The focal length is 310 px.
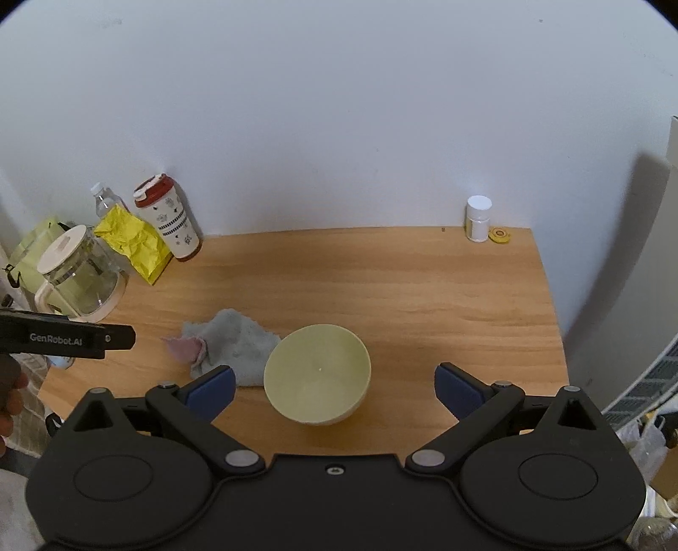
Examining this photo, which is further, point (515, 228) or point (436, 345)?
point (515, 228)

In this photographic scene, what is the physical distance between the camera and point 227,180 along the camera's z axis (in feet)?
1.754

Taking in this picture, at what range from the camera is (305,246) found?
0.566m

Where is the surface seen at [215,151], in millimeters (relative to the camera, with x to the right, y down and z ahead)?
(-213, -253, 489)

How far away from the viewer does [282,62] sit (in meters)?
0.352

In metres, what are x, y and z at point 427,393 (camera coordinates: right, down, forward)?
(0.106, 0.115, 0.348)

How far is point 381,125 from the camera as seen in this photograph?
410 mm

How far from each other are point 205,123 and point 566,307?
0.835 metres

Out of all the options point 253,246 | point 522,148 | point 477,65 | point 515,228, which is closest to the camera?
point 477,65

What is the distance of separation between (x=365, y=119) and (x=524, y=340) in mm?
376

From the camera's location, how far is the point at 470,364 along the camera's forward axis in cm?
35.7

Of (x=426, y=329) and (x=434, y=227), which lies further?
(x=434, y=227)

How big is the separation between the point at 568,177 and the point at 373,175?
1.068 ft

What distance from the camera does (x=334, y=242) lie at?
0.556 metres

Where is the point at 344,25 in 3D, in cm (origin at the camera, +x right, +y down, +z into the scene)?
(1.0, -34.8, 29.9)

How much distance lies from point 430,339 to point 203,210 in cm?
50.7

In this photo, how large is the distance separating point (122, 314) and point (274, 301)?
14.44 inches

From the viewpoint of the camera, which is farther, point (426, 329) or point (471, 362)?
point (426, 329)

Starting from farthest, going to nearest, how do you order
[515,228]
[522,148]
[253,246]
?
1. [253,246]
2. [515,228]
3. [522,148]

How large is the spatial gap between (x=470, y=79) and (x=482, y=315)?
0.323 meters

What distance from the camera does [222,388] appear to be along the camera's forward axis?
0.120 m

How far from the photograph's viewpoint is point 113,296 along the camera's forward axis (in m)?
0.581

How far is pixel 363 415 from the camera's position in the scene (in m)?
0.350
